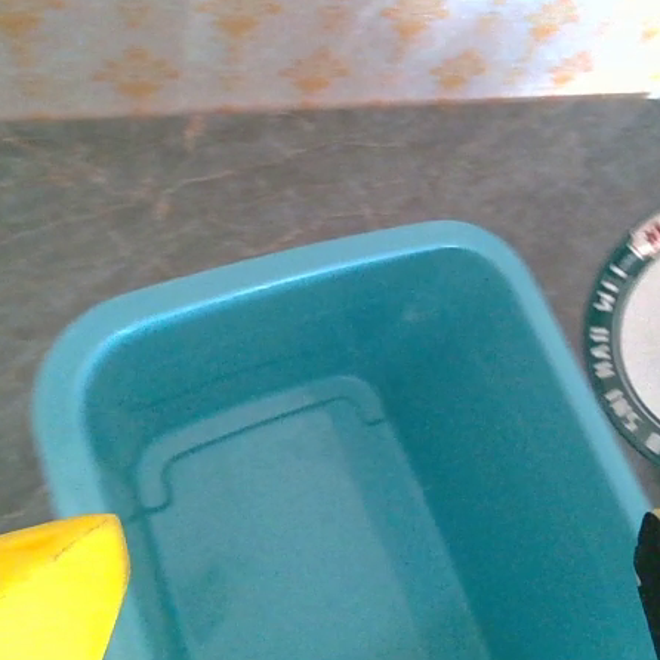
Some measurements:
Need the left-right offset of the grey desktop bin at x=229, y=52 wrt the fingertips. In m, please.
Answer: No grey desktop bin in this image
what depth is the bin at x=554, y=459 at
In m, please. Number only.
Answer: 0.294
